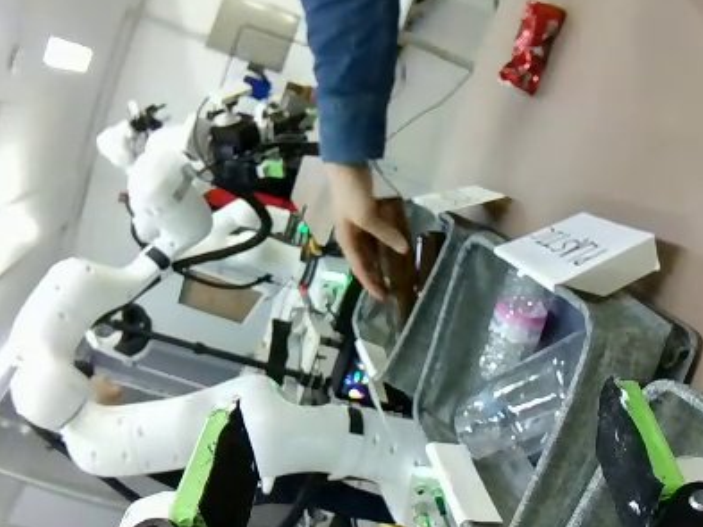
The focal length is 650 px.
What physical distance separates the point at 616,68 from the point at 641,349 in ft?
1.155

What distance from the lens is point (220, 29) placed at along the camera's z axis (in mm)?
4781

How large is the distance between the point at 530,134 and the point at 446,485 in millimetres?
473

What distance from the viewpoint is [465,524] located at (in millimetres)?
497

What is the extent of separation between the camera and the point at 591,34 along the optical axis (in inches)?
27.21

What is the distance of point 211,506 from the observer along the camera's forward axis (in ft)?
0.398

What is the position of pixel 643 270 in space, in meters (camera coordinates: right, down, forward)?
(0.223, 0.005, 0.467)

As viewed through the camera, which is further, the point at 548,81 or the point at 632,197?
the point at 548,81

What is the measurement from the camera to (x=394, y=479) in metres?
0.958

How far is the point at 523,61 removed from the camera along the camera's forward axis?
78.0 centimetres

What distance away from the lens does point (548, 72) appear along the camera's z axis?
0.786 meters

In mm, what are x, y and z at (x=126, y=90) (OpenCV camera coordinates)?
(-1813, -1382, 4908)

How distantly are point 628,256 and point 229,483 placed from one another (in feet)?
1.342

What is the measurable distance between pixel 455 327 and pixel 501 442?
4.94 inches

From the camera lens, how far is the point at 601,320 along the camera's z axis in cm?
41.4

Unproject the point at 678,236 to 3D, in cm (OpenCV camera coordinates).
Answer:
(26.0, -2.2, 47.5)

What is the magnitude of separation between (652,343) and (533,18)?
19.90 inches

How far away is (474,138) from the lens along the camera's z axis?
1.026 metres

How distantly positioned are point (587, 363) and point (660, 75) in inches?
12.16
